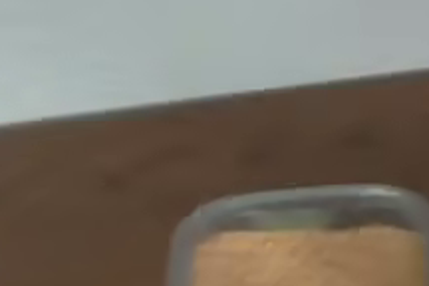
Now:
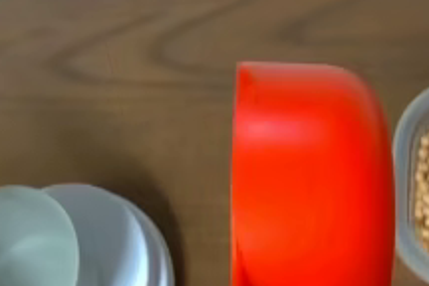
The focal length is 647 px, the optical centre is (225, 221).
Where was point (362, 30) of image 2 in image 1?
[164, 180]
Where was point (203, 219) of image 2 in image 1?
out of view
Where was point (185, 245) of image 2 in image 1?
out of view
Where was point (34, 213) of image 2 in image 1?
out of view
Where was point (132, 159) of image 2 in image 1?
out of view
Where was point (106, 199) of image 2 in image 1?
out of view
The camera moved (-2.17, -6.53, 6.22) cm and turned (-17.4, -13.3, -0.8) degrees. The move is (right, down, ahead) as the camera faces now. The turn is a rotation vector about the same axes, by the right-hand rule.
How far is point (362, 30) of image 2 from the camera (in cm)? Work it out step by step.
In image 1: (164, 180)
Lens distortion: small
With the camera's turn undone = (164, 180) rotated by (17.4, 13.3, 0.8) degrees = (319, -29)
Disparity in y = -29 − 30 = -59 px
Pixels from centre = -29 − 221 = -250 px
Depth = (focal length × move down − pixels from centre × move ahead) / disparity = (647 × (-6.53) − (-250) × 6.22) / (-59) = (-4224.91 − (-1555)) / (-59) = -2669.91 / (-59) = 45.3 cm
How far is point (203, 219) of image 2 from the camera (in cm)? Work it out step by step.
In image 1: out of view, so can't triangulate
Depth ≈ 42.4 cm
